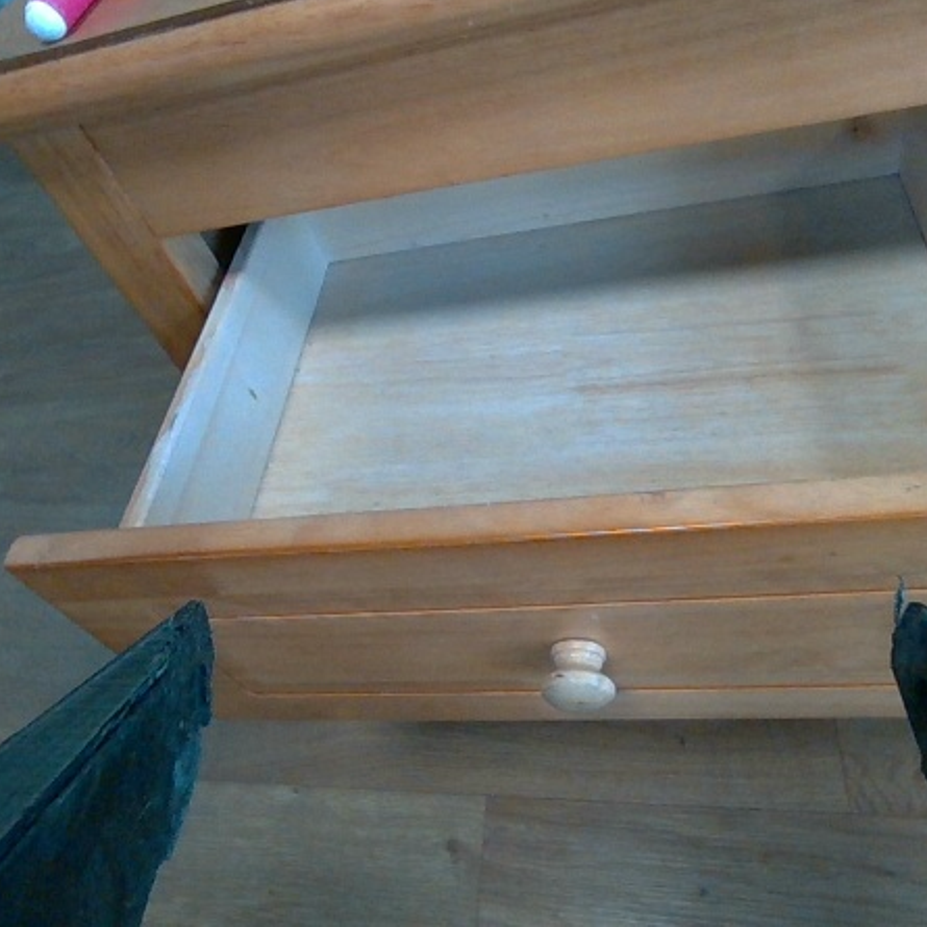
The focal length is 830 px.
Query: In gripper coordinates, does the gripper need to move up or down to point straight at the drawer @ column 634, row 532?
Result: down
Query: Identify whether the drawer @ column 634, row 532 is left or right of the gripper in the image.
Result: right
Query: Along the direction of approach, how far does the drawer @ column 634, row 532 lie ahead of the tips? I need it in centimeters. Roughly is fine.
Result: 11 cm
